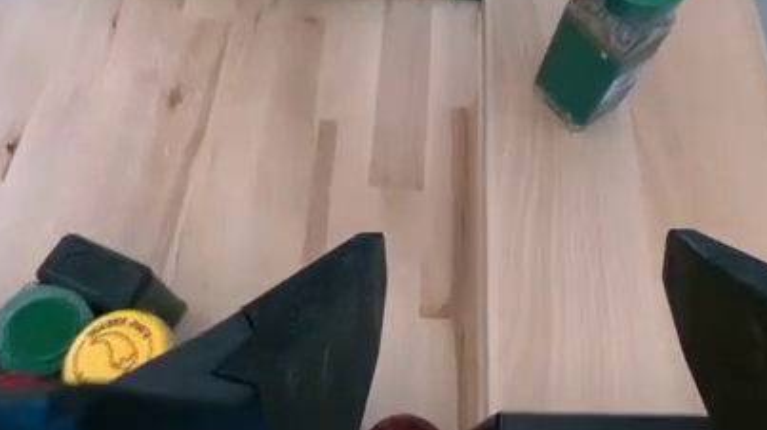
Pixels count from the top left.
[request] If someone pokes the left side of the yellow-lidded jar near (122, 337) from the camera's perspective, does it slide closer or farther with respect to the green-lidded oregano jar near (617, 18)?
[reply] Closer.
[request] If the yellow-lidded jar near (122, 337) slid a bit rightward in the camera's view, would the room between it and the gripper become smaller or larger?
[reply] Smaller.
